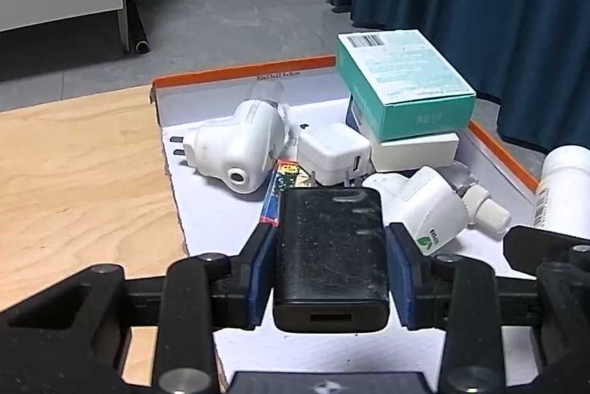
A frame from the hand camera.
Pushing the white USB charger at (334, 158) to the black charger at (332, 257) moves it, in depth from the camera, closer
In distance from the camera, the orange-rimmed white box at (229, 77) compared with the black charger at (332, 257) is farther.
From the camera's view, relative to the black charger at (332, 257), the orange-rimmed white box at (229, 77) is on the left.
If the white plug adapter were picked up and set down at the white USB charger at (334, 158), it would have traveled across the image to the right.
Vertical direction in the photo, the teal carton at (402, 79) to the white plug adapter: down.
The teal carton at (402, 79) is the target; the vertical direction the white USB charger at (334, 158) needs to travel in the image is up.
